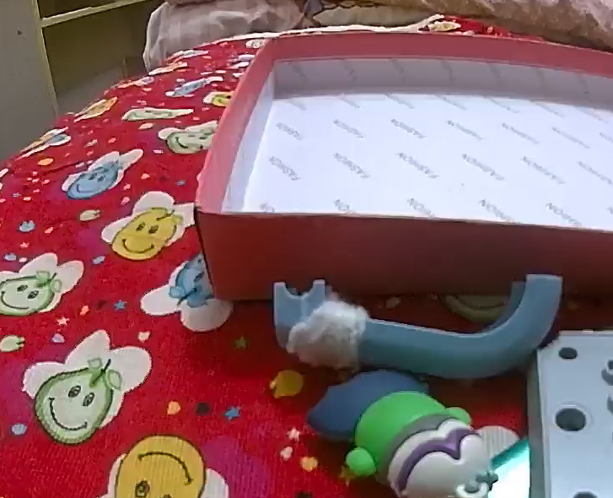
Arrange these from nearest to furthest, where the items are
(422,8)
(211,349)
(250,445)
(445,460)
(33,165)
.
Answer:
(445,460) < (250,445) < (211,349) < (33,165) < (422,8)

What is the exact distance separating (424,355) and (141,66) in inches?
89.30

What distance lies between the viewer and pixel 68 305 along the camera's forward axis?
0.547 feet

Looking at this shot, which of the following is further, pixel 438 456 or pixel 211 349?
pixel 211 349

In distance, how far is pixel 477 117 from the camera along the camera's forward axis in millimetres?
244

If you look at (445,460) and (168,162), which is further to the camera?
(168,162)

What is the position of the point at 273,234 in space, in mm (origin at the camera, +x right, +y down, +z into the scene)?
(-9, -4, 135)

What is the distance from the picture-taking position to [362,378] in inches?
4.65

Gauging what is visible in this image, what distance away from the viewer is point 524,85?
0.268m

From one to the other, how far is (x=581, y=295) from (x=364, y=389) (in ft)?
0.257

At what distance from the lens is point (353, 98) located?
26.7 centimetres

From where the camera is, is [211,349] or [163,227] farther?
[163,227]

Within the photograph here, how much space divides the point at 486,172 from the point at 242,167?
3.79 inches

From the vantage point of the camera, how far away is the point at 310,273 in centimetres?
14.5

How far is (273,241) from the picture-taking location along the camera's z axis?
13.7cm

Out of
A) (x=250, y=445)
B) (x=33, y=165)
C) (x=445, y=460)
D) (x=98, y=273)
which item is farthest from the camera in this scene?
(x=33, y=165)

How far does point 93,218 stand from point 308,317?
126 mm

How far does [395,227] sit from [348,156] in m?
0.092

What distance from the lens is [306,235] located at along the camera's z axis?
0.135 m

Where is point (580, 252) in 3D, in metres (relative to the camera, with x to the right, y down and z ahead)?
(0.074, -0.002, 0.128)

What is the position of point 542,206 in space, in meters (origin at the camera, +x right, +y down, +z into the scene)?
(0.088, -0.020, 0.182)

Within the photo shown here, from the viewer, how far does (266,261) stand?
5.62 inches

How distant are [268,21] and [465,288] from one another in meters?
0.725
